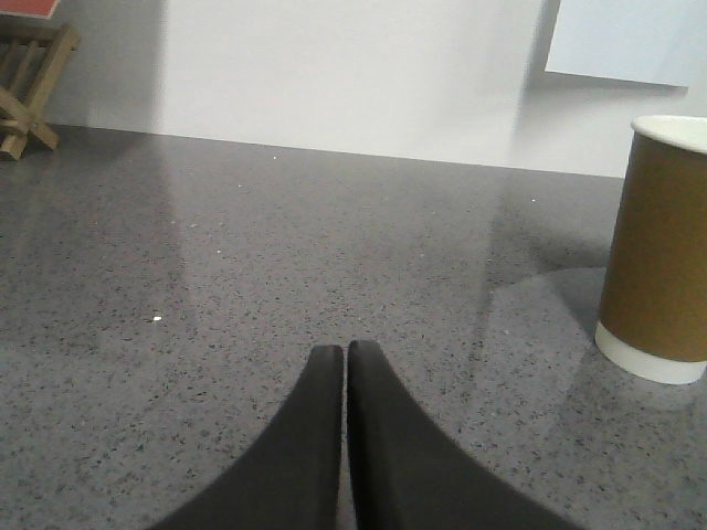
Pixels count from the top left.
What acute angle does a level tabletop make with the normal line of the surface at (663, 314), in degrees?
1
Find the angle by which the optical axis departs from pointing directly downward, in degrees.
63
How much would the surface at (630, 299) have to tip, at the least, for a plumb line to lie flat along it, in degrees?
0
